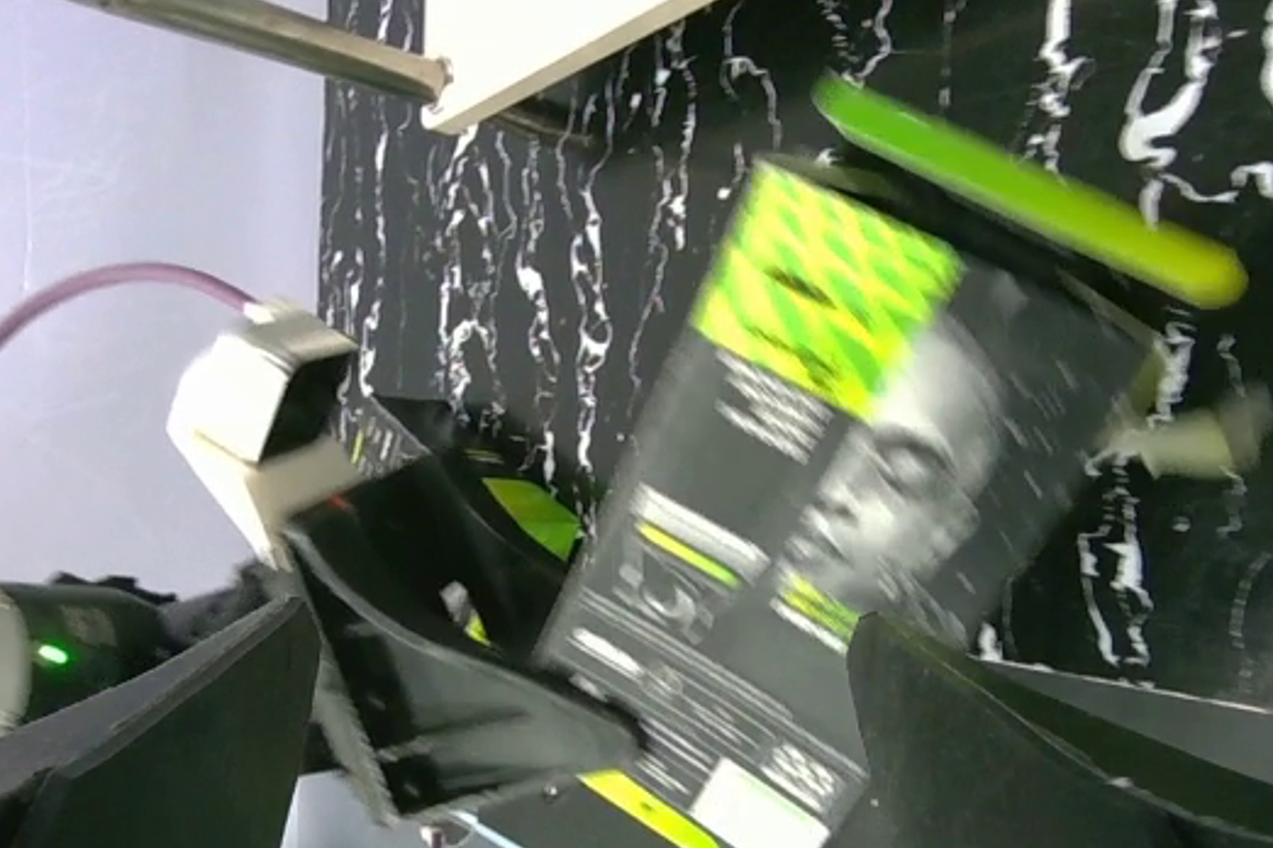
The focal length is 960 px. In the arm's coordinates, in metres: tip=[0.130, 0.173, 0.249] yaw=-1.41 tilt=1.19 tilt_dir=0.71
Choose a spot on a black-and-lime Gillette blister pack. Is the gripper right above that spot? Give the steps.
Black-and-lime Gillette blister pack: pixel (898, 376)
Going straight down, the gripper lands at: (1199, 591)
Gap right in the image ~ -0.012 m
Gap up in the image ~ 0.055 m
Image right, in the arm's axes = (cos(yaw), sin(yaw)) = (cos(-1.41), sin(-1.41)) = (0.160, -0.987)
Image up, in the arm's axes = (-sin(yaw), cos(yaw)) = (0.987, 0.160)
Move = gap right * image right + gap up * image up = -0.012 * (0.160, -0.987) + 0.055 * (0.987, 0.160) = (0.052, 0.021) m
Target = tip + move = (0.130, 0.173) + (0.052, 0.021) = (0.182, 0.194) m
Distance to move = sqrt(0.052**2 + 0.021**2) = 0.056 m
Lined up (within 0.02 m)? 0.056 >= 0.02, so no
